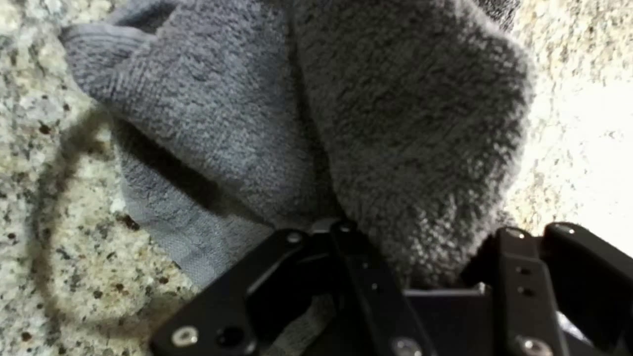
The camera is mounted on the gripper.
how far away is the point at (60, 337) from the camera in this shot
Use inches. 8.5 inches
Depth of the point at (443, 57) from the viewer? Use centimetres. 11.6 centimetres
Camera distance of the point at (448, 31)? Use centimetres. 11.4 centimetres
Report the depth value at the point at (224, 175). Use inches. 5.9 inches
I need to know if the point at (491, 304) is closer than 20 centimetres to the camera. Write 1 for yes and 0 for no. 1
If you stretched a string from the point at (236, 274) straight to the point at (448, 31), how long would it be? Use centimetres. 9.8 centimetres
